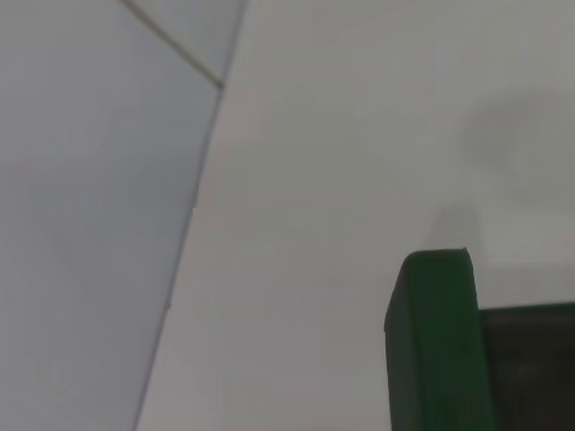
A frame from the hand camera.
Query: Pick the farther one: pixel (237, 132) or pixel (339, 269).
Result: pixel (237, 132)
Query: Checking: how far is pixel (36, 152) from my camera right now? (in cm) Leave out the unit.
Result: 36.6
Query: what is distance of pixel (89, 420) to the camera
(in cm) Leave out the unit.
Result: 38.8
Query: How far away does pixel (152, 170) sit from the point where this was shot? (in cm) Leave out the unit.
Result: 42.8
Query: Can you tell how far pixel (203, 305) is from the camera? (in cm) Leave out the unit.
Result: 41.8
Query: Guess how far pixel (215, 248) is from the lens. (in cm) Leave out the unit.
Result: 43.0
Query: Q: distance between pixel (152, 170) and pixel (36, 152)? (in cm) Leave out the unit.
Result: 7.6
